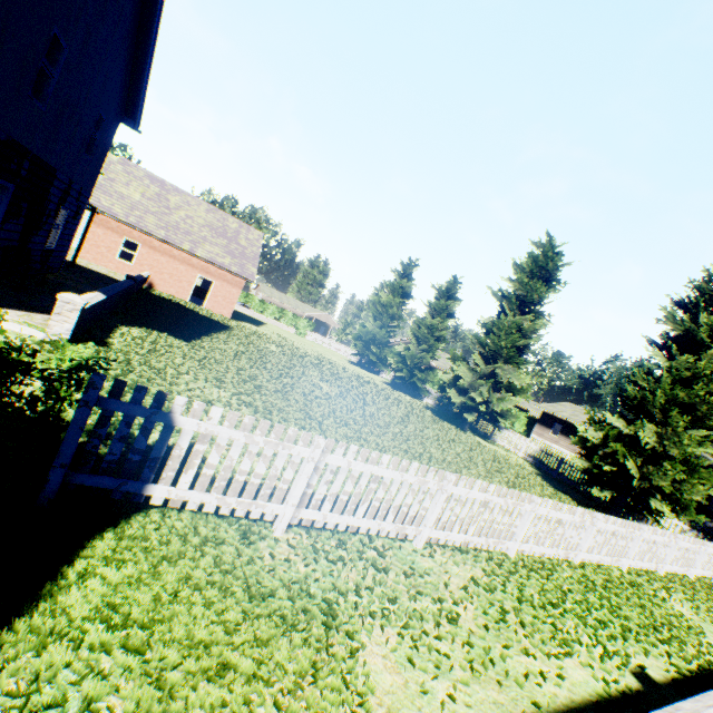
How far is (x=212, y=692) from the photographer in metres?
2.44

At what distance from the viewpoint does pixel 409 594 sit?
14.6ft

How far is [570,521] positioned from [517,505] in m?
2.14

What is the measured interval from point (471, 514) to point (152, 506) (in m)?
4.97

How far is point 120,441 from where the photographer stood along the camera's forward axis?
3.61m

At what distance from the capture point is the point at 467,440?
1945 centimetres

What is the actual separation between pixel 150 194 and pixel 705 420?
34587 millimetres

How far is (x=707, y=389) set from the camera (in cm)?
1333

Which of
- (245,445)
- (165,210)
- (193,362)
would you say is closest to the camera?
(245,445)

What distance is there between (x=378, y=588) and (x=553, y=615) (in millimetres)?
3179

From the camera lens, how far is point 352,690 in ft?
9.53

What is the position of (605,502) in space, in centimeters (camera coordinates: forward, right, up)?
(1856, 1296, -763)

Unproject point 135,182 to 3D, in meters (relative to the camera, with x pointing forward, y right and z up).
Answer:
(25.89, -16.06, 12.66)

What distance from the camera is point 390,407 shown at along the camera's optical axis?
61.8 feet

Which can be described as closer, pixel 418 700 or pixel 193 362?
pixel 418 700

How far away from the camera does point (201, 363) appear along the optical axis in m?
10.7

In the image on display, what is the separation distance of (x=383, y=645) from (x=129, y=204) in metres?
29.2

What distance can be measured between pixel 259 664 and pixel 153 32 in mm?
17544

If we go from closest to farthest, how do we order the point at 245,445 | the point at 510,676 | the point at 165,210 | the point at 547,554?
1. the point at 510,676
2. the point at 245,445
3. the point at 547,554
4. the point at 165,210

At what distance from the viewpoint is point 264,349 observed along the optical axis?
19.3 m

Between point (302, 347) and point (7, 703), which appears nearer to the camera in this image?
point (7, 703)

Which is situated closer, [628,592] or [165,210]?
[628,592]

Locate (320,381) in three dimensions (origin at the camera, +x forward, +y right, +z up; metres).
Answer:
(17.39, -1.77, -1.22)
